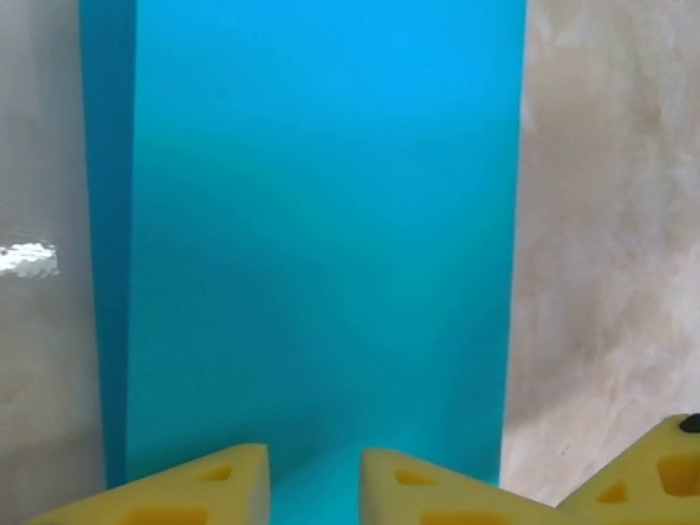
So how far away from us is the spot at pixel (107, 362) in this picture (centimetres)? Approx. 8.2 cm.
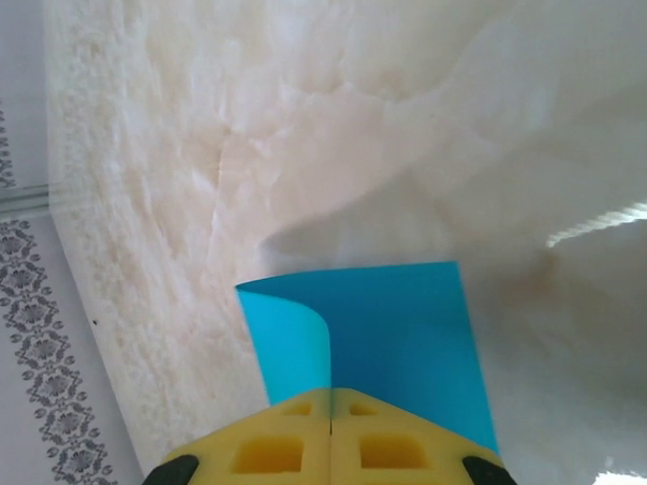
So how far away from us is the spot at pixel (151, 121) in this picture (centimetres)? Approx. 23.1 cm.
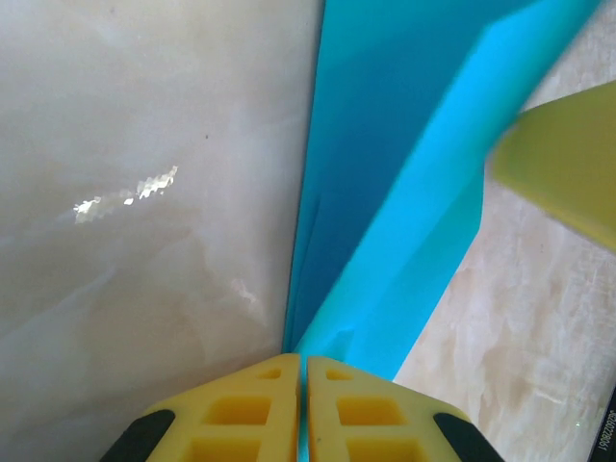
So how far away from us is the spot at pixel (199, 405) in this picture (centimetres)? Approx. 6.5 cm.
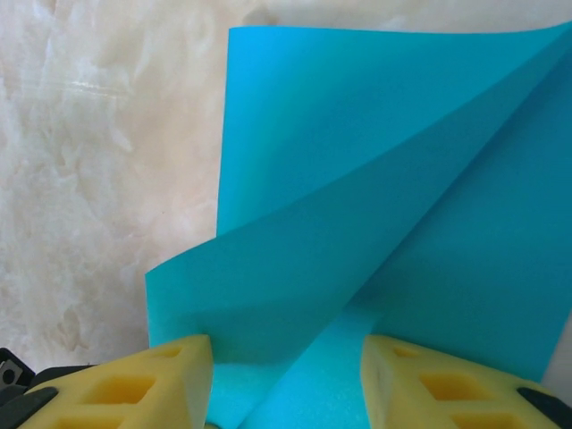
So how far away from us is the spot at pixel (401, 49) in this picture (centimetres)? Approx. 7.3 cm.
